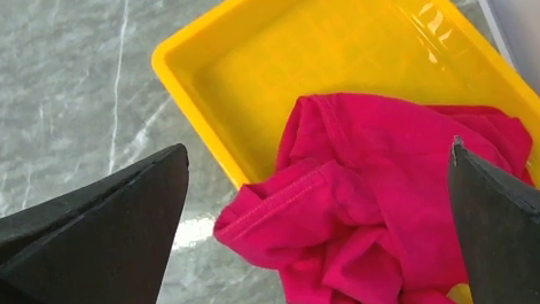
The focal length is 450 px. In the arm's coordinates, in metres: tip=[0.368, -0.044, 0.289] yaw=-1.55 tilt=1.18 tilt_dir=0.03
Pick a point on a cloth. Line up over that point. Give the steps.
Cloth: at (351, 218)
Where the gripper would land: (331, 202)
Offset right in the picture: about 0.014 m
Offset up in the picture: about -0.009 m
Picture right, in the arm's axes = (cos(yaw), sin(yaw)) = (cos(-1.55), sin(-1.55)) = (0.021, -1.000)
Picture up, in the arm's axes = (-sin(yaw), cos(yaw)) = (1.000, 0.021)
Move = offset right * picture right + offset up * picture up = 0.014 * (0.021, -1.000) + (-0.009) * (1.000, 0.021) = (-0.009, -0.014) m
Goal = tip + move = (0.368, -0.044) + (-0.009, -0.014) = (0.359, -0.058) m
Length of the move = sqrt((-0.009)^2 + (-0.014)^2) = 0.017 m
Lined up already (within 0.02 m)? 0.017 < 0.02, so yes
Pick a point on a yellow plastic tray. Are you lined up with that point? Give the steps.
Yellow plastic tray: at (346, 17)
Where the gripper would land: (331, 202)
Offset right in the picture: about 0.013 m
Offset up in the picture: about 0.196 m
Picture right, in the arm's axes = (cos(yaw), sin(yaw)) = (cos(-1.55), sin(-1.55)) = (0.021, -1.000)
Picture up, in the arm's axes = (-sin(yaw), cos(yaw)) = (1.000, 0.021)
Move = offset right * picture right + offset up * picture up = 0.013 * (0.021, -1.000) + 0.196 * (1.000, 0.021) = (0.196, -0.009) m
Goal = tip + move = (0.368, -0.044) + (0.196, -0.009) = (0.564, -0.053) m
Length of the move = sqrt(0.196^2 + (-0.009)^2) = 0.196 m
Lined up (within 0.02 m)? 0.196 >= 0.02, so no
